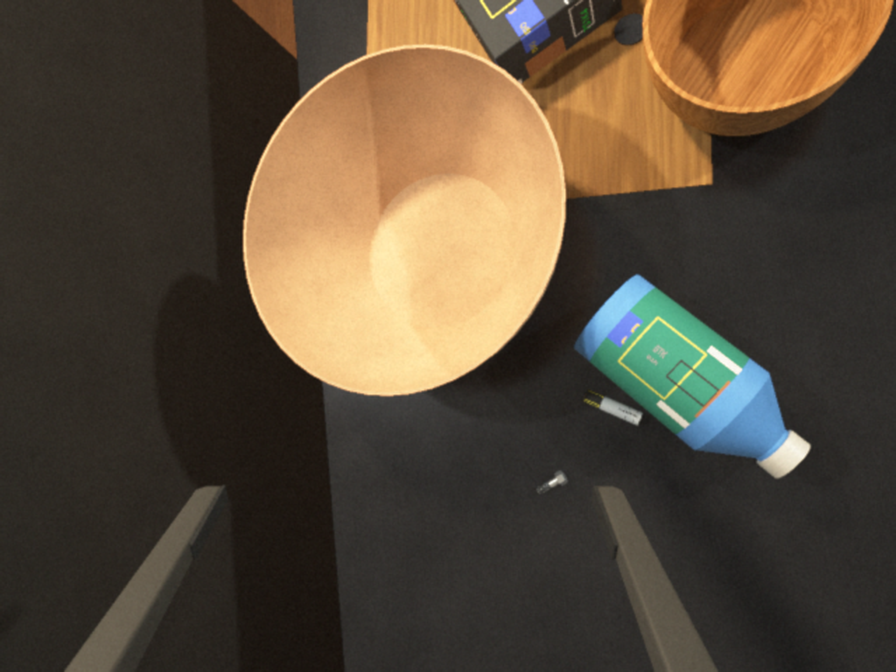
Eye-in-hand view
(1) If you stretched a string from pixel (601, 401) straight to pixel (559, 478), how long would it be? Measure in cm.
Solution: 6.9
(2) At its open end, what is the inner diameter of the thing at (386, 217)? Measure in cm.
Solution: 25.0
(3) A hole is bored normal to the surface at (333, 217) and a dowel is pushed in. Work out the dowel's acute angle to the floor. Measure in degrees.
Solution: 34
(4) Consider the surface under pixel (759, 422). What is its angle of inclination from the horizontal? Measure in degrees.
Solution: 38
